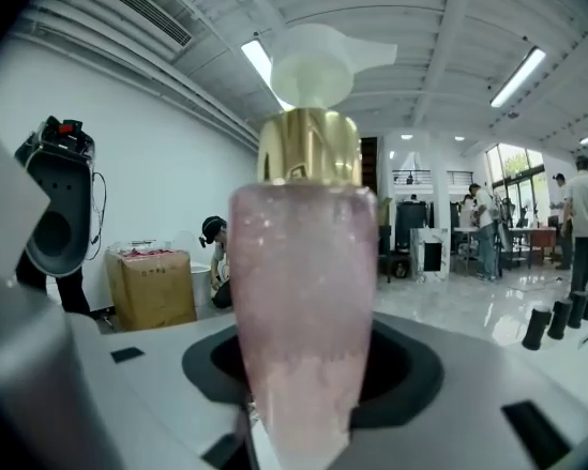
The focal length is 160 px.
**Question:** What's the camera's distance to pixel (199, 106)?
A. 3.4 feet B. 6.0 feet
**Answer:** B

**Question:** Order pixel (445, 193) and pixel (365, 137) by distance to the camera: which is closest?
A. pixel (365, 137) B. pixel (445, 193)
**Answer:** B

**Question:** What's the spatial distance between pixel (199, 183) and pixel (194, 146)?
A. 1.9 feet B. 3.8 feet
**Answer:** A

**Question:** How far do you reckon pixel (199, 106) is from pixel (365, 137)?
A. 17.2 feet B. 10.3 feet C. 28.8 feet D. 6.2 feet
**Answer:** B

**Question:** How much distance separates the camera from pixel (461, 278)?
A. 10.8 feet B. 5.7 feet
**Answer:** B

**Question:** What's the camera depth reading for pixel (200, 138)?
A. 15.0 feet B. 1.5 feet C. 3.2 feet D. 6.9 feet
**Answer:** D

